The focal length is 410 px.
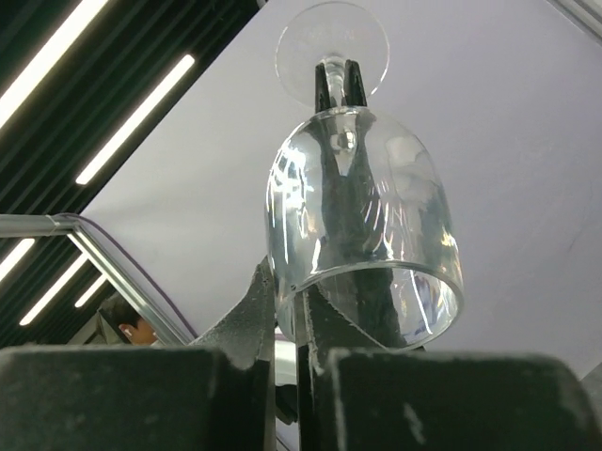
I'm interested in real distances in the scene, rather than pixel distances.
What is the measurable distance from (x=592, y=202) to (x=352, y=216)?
0.841 meters

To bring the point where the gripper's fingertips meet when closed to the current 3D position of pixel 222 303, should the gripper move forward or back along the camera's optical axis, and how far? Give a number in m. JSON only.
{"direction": "forward", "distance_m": 0.714}

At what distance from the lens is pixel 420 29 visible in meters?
0.802

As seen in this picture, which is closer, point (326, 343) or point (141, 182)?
point (326, 343)

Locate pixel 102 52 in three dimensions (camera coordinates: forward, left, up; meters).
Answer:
(2.067, 1.028, 0.896)

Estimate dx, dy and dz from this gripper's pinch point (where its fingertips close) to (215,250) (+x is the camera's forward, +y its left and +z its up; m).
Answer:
(0.713, 0.177, -0.036)

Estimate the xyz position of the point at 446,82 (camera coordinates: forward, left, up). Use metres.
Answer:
(0.799, -0.284, 0.280)

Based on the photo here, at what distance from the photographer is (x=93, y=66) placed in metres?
2.089

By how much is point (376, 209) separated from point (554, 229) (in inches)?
31.64

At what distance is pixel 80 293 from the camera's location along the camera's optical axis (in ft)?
13.528

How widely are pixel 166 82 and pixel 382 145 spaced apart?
283.3cm

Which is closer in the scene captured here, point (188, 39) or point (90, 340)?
point (188, 39)

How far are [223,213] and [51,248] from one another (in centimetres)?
295.4

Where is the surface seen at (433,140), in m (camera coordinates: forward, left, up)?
(0.805, -0.260, 0.167)

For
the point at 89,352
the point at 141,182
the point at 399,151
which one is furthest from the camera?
the point at 141,182

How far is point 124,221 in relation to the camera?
2.908 feet

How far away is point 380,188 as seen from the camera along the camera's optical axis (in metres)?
0.127

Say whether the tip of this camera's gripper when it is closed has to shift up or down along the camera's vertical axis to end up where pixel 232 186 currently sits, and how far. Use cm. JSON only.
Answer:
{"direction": "up", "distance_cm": 9.9}

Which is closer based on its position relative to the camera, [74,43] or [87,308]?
[74,43]

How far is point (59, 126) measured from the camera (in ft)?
7.246

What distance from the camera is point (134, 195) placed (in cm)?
88.2

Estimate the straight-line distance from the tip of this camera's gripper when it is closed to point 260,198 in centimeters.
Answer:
70.7

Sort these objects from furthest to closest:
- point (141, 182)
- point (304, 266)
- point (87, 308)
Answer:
point (87, 308) → point (141, 182) → point (304, 266)

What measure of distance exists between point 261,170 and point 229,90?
18.3 centimetres

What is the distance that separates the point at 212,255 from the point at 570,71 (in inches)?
30.98

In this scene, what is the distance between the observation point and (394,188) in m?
0.128

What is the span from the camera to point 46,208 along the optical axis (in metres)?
2.631
